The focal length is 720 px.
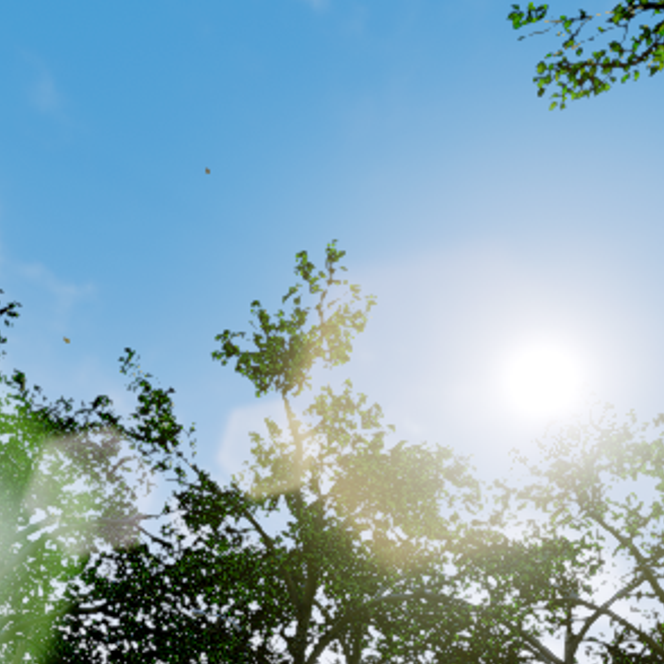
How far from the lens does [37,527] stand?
54.7 ft

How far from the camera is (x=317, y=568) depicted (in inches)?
933

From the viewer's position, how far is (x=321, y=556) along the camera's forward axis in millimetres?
21561

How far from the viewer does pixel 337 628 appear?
71.4 ft
